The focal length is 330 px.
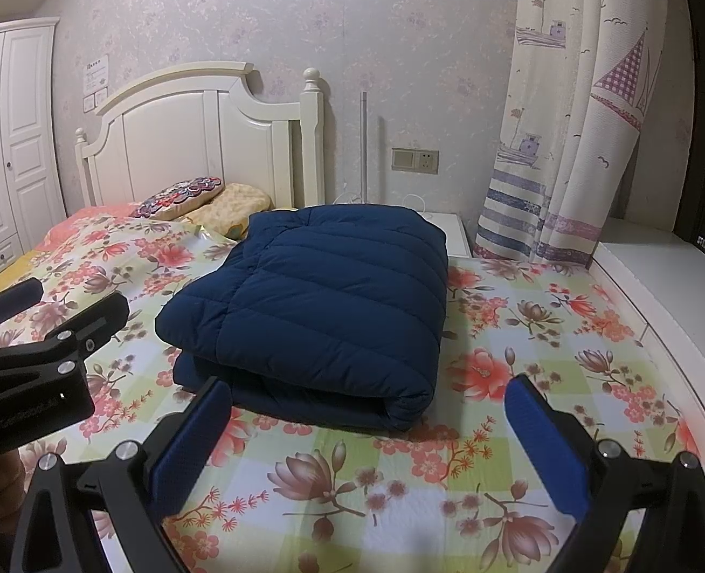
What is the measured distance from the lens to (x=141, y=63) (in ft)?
3.679

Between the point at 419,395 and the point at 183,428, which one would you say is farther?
the point at 419,395

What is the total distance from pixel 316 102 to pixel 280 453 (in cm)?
114.5

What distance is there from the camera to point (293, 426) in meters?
0.281

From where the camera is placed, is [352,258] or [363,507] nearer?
[363,507]

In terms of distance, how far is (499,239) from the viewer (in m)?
0.906

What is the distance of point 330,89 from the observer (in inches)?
43.16

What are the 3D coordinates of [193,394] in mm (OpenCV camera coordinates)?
(-169, 113, 311)

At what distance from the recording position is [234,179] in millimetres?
1306

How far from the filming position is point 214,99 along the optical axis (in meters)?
1.137

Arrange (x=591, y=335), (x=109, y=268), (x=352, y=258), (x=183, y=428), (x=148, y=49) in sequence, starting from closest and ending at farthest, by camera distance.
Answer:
(x=183, y=428) → (x=352, y=258) → (x=591, y=335) → (x=109, y=268) → (x=148, y=49)

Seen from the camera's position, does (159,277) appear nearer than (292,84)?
Yes

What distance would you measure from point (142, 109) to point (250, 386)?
5.248ft

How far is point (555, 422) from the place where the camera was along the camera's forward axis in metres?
0.076

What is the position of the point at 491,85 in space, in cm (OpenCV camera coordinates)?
(49.5, -73.0, 96.7)

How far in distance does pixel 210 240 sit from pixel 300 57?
2.864 ft

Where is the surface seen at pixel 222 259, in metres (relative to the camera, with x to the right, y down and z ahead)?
(-0.243, -0.050, 0.587)

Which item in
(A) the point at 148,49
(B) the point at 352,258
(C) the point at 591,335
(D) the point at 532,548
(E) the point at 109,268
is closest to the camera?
(D) the point at 532,548

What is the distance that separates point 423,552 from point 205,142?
4.940 ft

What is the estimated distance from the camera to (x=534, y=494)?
0.200m

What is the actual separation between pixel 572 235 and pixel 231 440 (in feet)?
1.978

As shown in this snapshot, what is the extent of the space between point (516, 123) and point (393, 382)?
873 mm

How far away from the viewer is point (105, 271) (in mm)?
479
